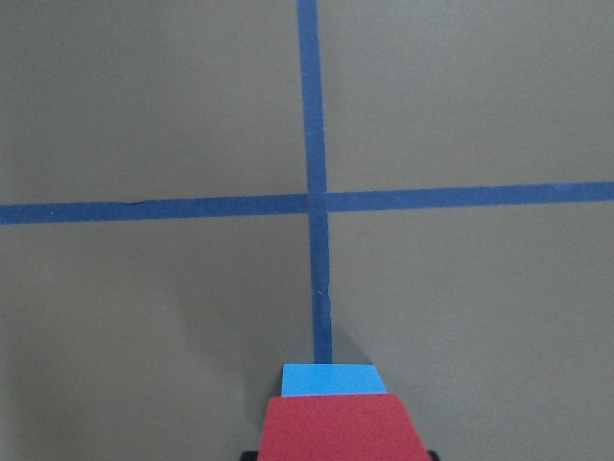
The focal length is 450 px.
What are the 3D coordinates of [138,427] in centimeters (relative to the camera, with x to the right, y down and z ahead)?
(-9.1, 10.5, 23.9)

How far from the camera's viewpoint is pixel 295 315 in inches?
9.25

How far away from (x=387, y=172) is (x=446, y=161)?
0.102ft

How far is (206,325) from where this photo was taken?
0.235m

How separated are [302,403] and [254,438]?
0.098m

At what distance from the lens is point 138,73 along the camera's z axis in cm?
22.5

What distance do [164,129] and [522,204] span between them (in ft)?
0.618

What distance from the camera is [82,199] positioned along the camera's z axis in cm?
23.0

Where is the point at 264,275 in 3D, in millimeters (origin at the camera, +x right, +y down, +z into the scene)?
(-22, 22, 233)

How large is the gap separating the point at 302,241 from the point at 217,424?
109 mm

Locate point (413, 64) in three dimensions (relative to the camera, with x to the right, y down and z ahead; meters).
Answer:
(0.054, -0.085, 0.226)

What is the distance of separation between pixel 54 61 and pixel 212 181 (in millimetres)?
100

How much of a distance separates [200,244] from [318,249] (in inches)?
2.40

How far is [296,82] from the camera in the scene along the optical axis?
0.226m

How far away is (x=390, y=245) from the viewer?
23.2 centimetres

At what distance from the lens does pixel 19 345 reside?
0.235 metres

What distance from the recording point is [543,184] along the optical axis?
0.755 feet

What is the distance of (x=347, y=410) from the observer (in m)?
0.154
